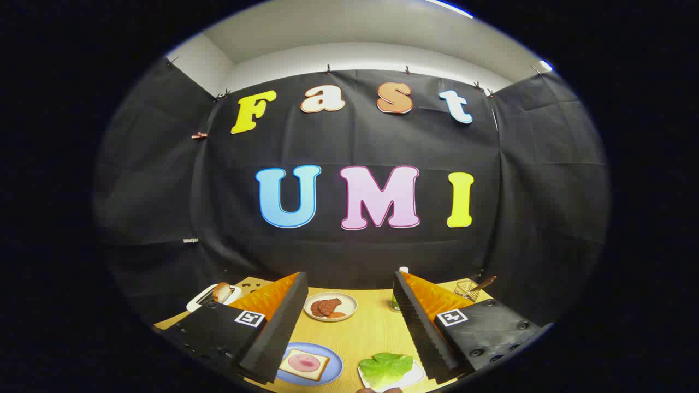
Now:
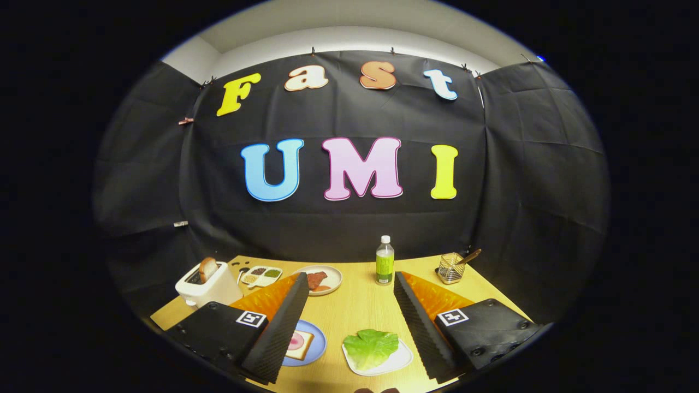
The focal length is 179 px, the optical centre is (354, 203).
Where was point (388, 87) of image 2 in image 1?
[405, 111]
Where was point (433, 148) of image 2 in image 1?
[450, 176]
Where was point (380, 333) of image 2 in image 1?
[395, 355]
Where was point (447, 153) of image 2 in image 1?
[463, 180]
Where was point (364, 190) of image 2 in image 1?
[381, 220]
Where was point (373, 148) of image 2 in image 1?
[391, 177]
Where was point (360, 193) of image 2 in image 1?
[377, 223]
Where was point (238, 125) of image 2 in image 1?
[253, 145]
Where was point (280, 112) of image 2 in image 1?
[296, 135]
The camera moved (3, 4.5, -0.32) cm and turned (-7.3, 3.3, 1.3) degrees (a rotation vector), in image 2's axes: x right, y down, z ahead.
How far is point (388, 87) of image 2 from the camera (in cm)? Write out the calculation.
Same point in image 1: (405, 111)
Lens distortion: too large to triangulate
Depth ≈ 70.6 cm
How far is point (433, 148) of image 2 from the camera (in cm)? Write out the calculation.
Same point in image 1: (450, 176)
Lens distortion: too large to triangulate
Depth ≈ 76.2 cm
